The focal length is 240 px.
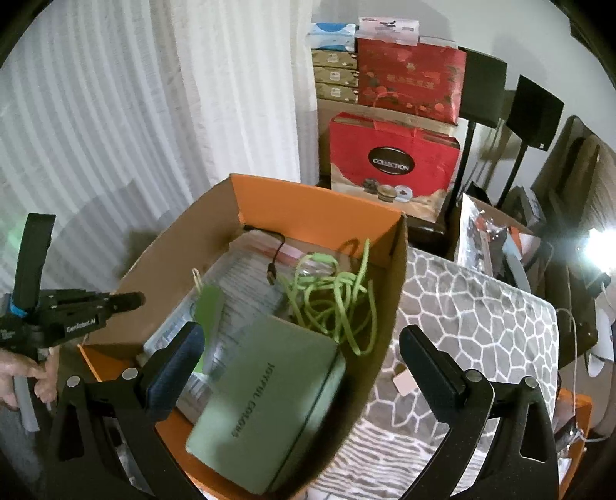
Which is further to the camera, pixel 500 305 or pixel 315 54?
pixel 315 54

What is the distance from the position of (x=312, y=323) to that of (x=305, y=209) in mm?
137

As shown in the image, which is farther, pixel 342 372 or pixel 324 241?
pixel 324 241

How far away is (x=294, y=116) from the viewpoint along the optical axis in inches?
17.48

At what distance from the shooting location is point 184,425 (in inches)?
6.70

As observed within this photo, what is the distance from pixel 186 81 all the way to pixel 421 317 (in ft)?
1.44

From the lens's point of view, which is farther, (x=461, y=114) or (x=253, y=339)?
(x=461, y=114)

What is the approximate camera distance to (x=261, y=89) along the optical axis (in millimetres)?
354

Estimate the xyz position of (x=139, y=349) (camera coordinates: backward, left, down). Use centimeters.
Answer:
(-22.9, 20.5, 11.9)

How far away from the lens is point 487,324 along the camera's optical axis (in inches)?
8.92

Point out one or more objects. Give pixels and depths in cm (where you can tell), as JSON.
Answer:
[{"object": "green pouch", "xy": [270, 404], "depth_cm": 12.9}, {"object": "green cable", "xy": [331, 296]}]

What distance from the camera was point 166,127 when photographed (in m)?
0.29

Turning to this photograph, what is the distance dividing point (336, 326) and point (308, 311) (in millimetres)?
33

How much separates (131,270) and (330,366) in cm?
22.3

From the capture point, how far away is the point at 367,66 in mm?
440

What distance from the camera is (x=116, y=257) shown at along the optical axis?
39.3 centimetres

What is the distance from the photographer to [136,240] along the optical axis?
1.358 feet

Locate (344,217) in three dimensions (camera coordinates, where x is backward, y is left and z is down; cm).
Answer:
(-26.8, -4.9, -4.4)
